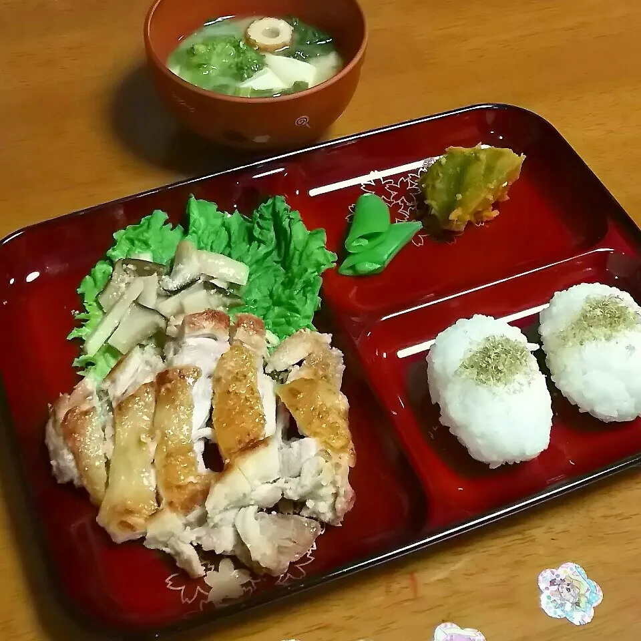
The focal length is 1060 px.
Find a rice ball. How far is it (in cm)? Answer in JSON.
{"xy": [490, 390], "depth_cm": 50.0}
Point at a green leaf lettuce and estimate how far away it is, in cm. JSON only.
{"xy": [236, 240], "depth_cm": 54.5}
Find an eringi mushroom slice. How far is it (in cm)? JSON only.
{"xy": [136, 327], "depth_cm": 50.9}
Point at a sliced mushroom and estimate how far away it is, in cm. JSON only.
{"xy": [113, 317], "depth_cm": 50.9}
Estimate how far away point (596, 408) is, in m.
0.504
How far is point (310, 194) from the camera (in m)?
0.581
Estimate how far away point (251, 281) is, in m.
0.536
